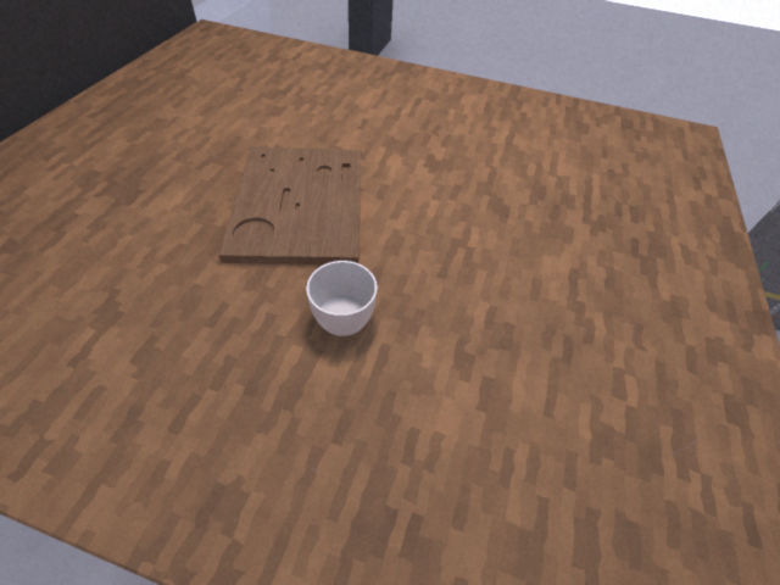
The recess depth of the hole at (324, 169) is 4 mm.
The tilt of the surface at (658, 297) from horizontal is 0 degrees.
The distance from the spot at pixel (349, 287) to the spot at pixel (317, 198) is 133 mm.
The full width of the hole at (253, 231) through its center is 42 mm.
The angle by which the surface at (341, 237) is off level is 0 degrees.
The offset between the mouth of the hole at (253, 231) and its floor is 5 mm.
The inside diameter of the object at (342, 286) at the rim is 56 mm.
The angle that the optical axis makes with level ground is 52 degrees.
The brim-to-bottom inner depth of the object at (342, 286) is 39 mm.
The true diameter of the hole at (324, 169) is 17 mm.
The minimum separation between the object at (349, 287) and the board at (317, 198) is 36 mm.
